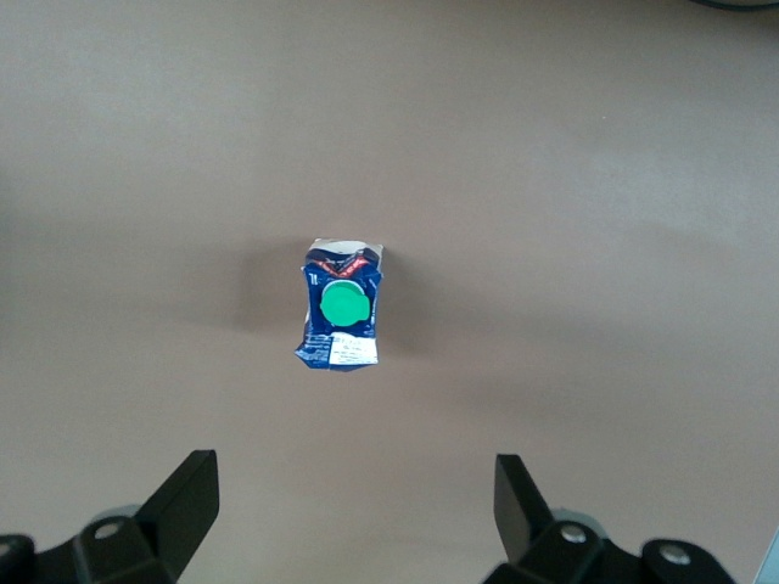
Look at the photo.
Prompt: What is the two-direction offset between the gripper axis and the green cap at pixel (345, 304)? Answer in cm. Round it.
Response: Move 2 cm to the left and 3 cm up.

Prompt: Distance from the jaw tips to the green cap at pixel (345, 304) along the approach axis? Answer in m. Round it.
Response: About 0.18 m.

